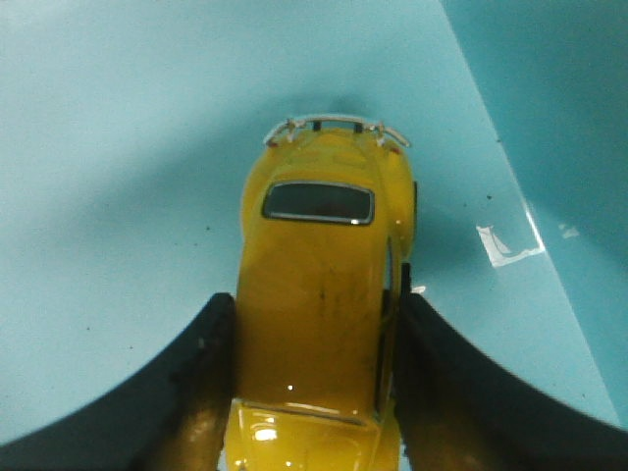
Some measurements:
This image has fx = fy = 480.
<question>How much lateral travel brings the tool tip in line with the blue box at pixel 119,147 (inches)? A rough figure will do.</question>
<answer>3 inches to the left</answer>
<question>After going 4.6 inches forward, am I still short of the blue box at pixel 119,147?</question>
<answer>nope</answer>
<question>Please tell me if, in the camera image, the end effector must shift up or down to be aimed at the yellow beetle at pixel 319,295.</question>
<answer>up</answer>
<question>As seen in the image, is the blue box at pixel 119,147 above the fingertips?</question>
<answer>yep</answer>
